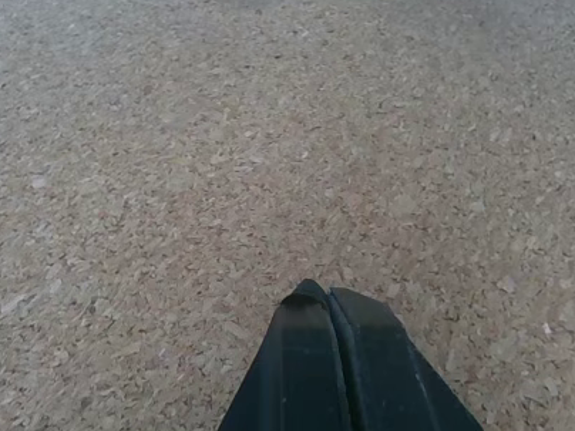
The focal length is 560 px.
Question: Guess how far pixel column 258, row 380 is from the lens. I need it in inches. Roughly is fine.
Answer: around 3 in

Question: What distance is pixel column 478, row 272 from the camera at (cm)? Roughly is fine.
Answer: around 11 cm

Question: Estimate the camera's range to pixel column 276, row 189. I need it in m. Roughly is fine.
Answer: around 0.13 m

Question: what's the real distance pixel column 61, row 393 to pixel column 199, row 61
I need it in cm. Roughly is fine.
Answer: around 11 cm

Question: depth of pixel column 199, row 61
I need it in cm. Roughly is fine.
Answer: around 17 cm

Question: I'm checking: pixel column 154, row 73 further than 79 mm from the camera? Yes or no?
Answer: yes

